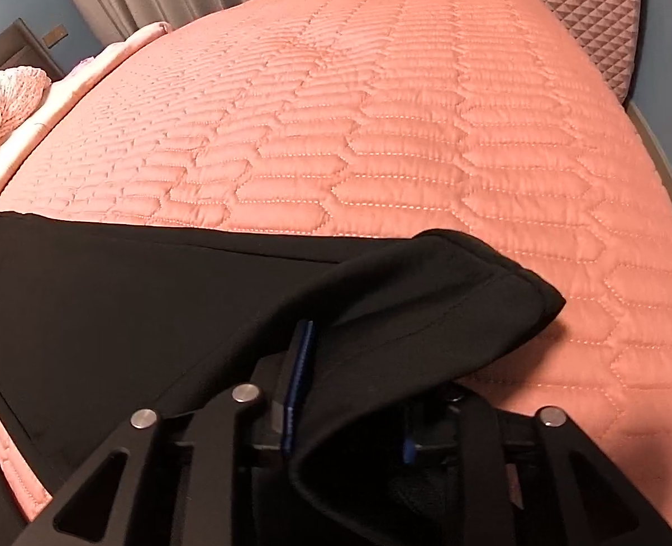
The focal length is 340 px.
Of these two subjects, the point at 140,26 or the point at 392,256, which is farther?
the point at 140,26

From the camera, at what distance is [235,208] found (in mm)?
196

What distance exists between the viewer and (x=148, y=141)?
0.302m

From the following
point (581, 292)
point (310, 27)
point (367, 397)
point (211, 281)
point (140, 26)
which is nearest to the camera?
point (367, 397)

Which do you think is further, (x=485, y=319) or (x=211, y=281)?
(x=211, y=281)

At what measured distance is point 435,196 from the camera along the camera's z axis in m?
0.160

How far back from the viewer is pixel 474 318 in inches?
3.86

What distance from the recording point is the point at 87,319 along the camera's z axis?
0.594 feet

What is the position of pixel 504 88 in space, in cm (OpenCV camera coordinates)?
(11.8, -12.7, 19.7)

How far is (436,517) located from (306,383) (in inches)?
2.41

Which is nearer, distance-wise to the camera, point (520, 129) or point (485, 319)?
point (485, 319)

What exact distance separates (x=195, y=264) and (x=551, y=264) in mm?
173

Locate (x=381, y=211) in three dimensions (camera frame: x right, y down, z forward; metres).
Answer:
(0.022, -0.029, 0.165)

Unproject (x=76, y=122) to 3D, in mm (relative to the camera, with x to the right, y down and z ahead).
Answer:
(-580, -312, 553)

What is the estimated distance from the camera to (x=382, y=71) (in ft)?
0.801

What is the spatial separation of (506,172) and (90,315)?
0.851ft

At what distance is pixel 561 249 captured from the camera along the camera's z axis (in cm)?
12.7

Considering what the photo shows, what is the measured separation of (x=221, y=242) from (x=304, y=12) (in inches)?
18.23

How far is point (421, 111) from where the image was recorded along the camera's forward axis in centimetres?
20.2

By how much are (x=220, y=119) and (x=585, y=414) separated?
0.322 m

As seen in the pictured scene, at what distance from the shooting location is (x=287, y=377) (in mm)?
92

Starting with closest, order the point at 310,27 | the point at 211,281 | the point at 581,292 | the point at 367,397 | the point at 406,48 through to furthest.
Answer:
1. the point at 367,397
2. the point at 581,292
3. the point at 211,281
4. the point at 406,48
5. the point at 310,27

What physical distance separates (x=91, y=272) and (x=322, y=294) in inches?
7.46
